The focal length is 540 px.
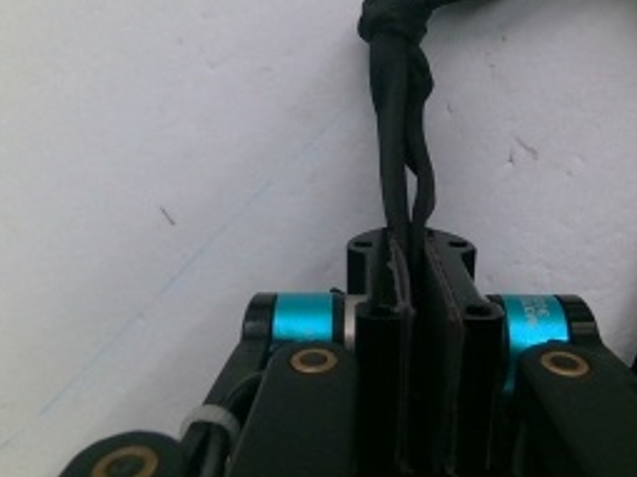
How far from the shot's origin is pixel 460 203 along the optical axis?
11.5cm

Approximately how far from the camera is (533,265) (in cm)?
11.0

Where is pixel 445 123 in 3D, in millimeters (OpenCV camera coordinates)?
(28, -25, 118)

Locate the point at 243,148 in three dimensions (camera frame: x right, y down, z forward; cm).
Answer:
(-1.7, -2.1, 12.8)

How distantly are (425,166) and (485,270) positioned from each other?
0.027 m

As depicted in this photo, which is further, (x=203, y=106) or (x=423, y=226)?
(x=203, y=106)

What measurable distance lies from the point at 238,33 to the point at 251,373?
0.291 ft

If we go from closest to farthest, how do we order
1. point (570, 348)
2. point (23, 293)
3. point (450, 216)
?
point (570, 348) < point (450, 216) < point (23, 293)

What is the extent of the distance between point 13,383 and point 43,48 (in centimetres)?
8.4

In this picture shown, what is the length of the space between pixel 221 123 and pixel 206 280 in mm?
37

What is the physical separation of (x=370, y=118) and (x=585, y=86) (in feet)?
0.153

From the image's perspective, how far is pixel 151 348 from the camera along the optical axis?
0.126 metres

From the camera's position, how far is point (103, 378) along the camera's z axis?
0.418ft

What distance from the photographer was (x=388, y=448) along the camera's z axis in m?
0.079

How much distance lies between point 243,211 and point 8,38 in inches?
3.20

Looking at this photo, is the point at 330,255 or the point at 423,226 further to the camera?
the point at 330,255

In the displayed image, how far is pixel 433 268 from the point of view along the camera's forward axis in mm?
84

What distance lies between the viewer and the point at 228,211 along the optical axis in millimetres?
127

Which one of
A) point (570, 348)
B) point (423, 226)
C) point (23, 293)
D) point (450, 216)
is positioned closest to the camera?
point (570, 348)

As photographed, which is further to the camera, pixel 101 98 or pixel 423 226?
pixel 101 98

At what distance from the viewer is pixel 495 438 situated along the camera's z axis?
75 mm

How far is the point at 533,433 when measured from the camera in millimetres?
63

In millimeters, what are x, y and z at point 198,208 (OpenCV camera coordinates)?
(-28, -7, 128)
